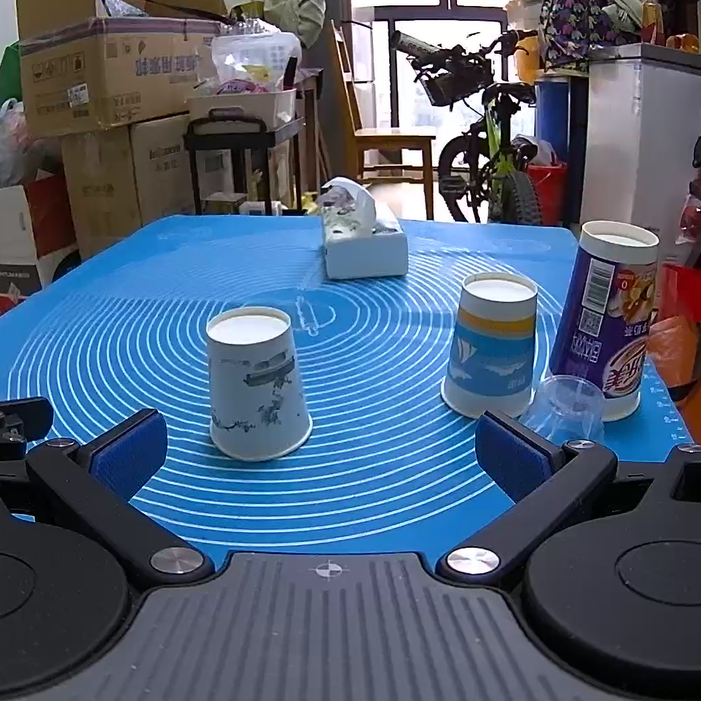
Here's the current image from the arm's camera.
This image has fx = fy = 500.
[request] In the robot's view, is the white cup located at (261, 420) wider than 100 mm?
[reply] no
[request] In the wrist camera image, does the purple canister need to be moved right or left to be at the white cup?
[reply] left
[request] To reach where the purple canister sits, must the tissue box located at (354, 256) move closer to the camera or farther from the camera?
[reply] closer
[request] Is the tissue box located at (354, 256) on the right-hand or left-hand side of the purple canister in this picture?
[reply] left
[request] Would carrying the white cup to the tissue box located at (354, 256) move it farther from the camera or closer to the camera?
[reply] farther
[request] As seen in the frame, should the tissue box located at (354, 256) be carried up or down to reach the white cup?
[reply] down
